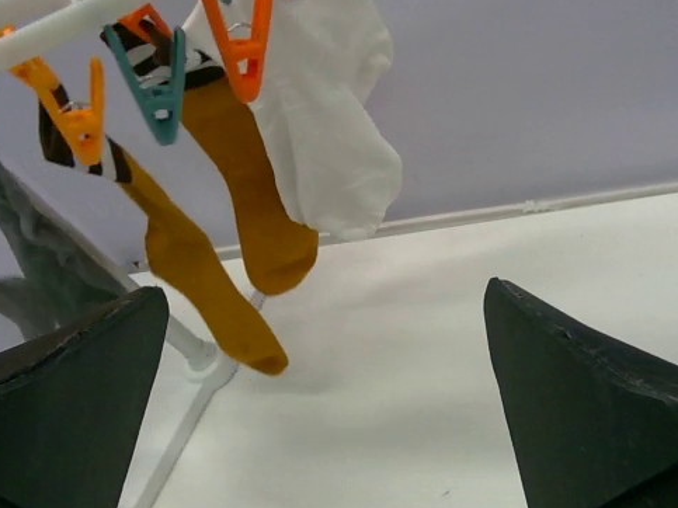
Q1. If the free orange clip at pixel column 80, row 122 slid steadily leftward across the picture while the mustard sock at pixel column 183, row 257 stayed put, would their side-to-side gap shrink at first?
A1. no

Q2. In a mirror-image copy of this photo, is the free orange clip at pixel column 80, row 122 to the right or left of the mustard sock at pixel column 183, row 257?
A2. right

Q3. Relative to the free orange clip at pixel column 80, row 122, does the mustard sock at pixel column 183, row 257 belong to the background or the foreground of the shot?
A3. the background

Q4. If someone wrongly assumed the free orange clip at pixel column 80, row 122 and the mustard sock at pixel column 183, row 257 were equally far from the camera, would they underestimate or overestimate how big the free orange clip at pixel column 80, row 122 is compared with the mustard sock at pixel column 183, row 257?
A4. overestimate

